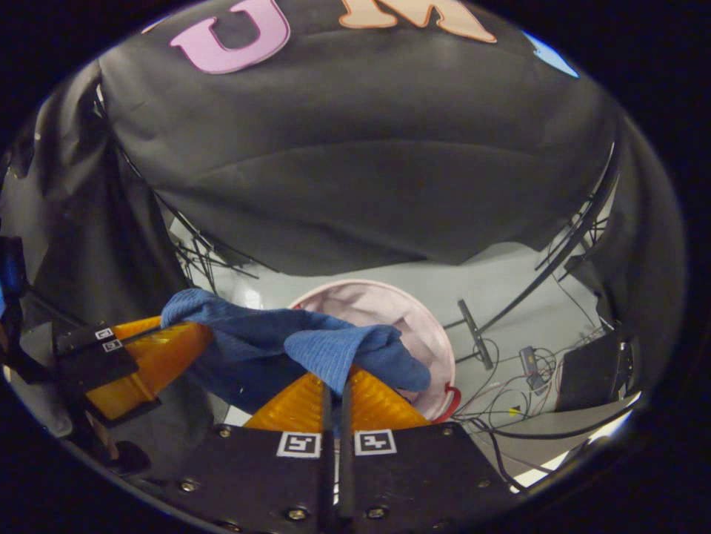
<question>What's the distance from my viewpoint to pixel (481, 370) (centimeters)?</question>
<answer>I'd say 77.6 cm.</answer>
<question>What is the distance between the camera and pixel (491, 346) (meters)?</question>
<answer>Somewhere near 0.816 m.</answer>
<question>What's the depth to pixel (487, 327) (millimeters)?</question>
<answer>Depth: 741 mm.</answer>
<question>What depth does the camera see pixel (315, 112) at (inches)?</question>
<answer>It's 15.7 in away.</answer>
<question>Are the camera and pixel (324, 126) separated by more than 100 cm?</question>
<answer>No.</answer>
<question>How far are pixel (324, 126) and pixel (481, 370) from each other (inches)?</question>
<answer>Around 41.7 in, point to point.</answer>
